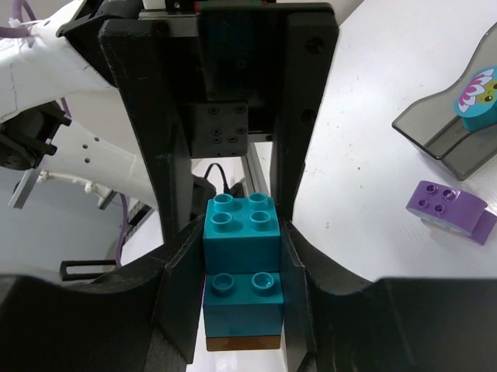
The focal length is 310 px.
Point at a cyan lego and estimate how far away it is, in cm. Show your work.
Pixel: (242, 302)
Opposite edges: (242, 274), (244, 336)
Span in the image = √((244 − 242)² + (336 − 274)²) = 62 px
Actual span ≈ 2.5 cm
Distance = focal length × actual span / span in the image = 310 × 2.5 / 62 = 12.5 cm
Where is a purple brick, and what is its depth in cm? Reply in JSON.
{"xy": [446, 207], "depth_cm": 27.7}
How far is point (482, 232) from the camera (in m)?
0.287
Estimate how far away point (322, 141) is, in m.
0.526
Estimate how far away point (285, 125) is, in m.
0.145
